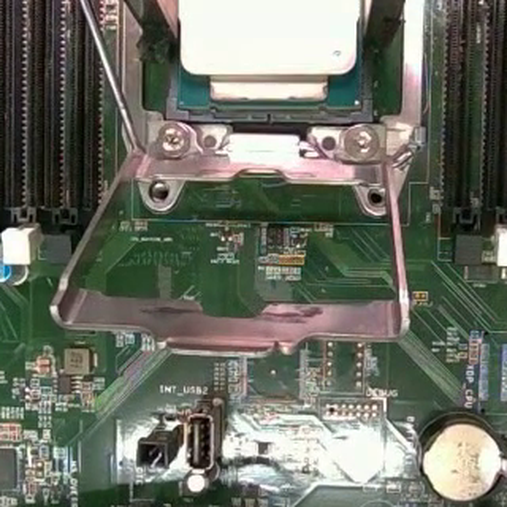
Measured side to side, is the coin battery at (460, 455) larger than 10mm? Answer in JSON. {"value": true}
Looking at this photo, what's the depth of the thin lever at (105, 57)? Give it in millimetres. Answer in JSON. {"value_mm": 159}
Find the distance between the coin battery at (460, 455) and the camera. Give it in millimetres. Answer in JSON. {"value_mm": 158}
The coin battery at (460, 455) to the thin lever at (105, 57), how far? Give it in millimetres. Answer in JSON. {"value_mm": 135}
